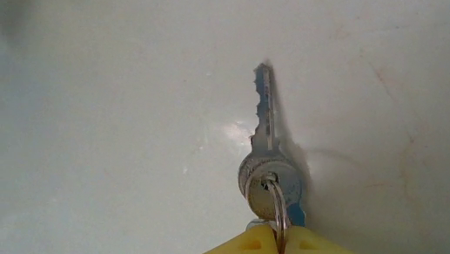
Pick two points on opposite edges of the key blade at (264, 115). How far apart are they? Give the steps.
True span: about 2.5 cm
Endpoints: (264, 64), (264, 150)
Span in pixels = 150 - 64 = 86 px
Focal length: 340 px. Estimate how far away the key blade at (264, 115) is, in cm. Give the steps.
Distance = focal length * true span / span in pixels = 340 * 2.5 / 86 = 9.9 cm
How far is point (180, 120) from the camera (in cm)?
11.8
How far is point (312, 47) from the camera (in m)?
0.091
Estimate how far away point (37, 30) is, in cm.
14.8
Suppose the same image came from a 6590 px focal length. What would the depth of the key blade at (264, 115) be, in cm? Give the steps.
Distance = focal length * true span / span in pixels = 6590 * 2.5 / 86 = 191.6 cm
